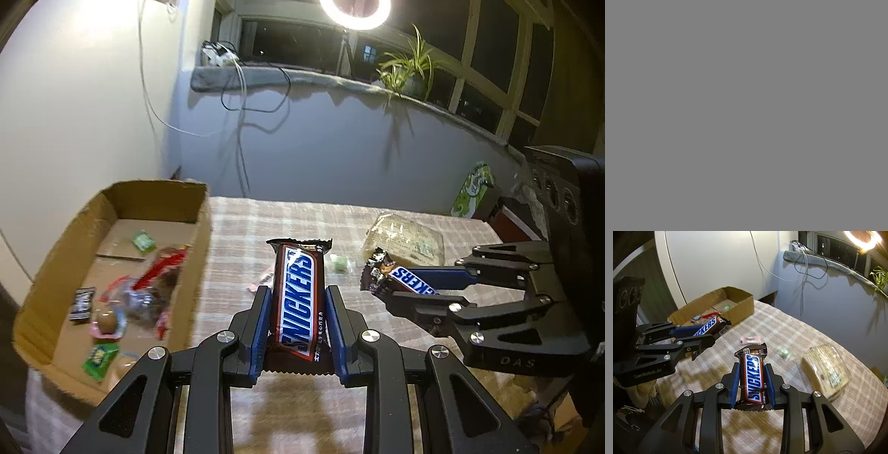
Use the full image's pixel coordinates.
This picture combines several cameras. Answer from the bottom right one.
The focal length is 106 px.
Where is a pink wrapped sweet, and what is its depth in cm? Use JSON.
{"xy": [750, 340], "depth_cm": 25.7}
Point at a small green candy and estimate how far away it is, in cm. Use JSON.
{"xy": [783, 353], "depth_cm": 22.7}
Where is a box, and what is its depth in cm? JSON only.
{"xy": [740, 311], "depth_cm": 28.4}
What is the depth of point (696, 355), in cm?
13.2
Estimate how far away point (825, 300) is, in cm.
48.6
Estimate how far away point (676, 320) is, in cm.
30.2
